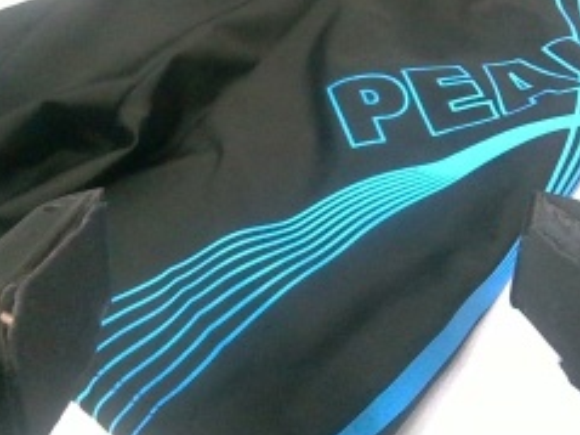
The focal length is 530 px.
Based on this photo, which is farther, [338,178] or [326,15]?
[326,15]

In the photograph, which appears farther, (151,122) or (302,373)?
(151,122)

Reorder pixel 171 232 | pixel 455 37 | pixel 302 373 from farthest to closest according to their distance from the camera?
pixel 455 37, pixel 171 232, pixel 302 373

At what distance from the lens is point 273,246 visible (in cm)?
20.1

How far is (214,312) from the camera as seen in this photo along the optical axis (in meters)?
0.187

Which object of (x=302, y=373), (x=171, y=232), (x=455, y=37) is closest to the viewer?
(x=302, y=373)

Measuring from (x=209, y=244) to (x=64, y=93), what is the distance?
4.42 inches

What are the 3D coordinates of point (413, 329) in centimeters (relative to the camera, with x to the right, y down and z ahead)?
(4.1, 3.7, 17.9)

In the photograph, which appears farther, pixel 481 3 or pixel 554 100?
pixel 481 3

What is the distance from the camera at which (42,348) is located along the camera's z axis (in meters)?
0.067

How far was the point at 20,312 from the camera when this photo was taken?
6.2 cm

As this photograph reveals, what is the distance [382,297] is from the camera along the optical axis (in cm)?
18.7

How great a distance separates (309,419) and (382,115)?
0.131 metres

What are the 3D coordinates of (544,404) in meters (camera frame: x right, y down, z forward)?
(0.075, 0.055, 0.162)

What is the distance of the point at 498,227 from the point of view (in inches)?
7.82

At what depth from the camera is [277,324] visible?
0.604ft

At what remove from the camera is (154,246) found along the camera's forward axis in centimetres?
20.8

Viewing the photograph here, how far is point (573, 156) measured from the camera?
21.2 cm

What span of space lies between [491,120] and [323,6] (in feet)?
0.395

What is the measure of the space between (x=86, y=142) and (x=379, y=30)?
158 millimetres

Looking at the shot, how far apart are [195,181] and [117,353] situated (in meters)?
0.077

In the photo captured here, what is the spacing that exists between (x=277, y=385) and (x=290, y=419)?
0.036ft

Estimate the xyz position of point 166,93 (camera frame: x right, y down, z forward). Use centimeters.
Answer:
(-5.9, -5.9, 24.5)
